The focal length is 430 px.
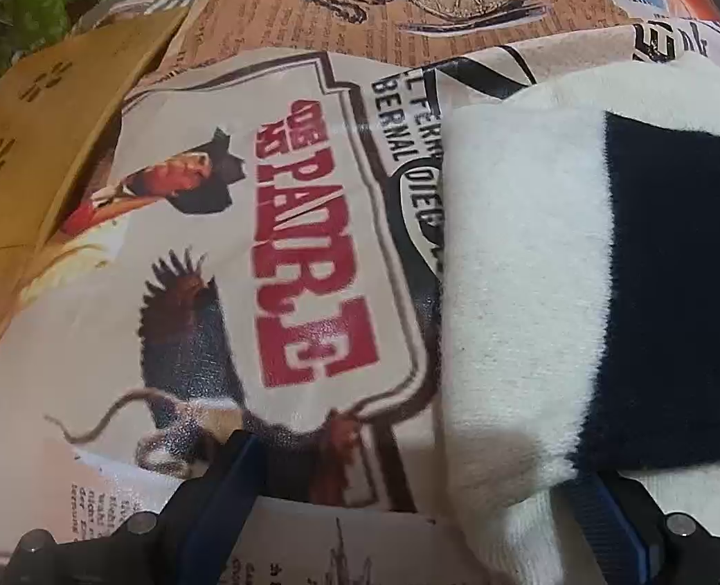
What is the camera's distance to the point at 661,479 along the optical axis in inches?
3.32

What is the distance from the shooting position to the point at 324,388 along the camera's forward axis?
0.425 feet

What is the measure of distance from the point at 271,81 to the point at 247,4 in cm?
12.8

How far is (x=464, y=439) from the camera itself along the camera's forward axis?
0.10 metres

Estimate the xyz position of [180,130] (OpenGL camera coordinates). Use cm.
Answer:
(-10.7, 9.6, -22.2)

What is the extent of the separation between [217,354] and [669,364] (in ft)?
0.44

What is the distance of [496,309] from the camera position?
11.1 cm

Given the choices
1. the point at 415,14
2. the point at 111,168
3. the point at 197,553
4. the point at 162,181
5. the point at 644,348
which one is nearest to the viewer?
the point at 197,553

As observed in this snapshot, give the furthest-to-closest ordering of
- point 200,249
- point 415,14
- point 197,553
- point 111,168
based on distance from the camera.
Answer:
point 415,14 > point 111,168 > point 200,249 > point 197,553

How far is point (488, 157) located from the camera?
0.14 meters

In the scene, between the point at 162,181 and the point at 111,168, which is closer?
the point at 162,181

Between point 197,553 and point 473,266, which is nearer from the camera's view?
point 197,553

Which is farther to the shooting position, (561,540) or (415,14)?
(415,14)

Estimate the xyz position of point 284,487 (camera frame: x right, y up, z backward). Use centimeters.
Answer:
(-2.3, -5.5, -11.3)

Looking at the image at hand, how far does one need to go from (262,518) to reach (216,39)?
328 mm

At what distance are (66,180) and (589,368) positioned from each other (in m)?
0.36

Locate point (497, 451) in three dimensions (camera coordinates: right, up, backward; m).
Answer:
(0.033, -0.038, -0.093)

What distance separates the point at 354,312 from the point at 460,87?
0.455ft

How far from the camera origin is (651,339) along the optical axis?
3.77 inches

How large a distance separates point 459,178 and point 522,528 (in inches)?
4.31

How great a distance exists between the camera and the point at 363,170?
0.616ft

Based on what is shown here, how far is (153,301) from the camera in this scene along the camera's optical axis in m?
0.14

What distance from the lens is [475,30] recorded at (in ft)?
0.95
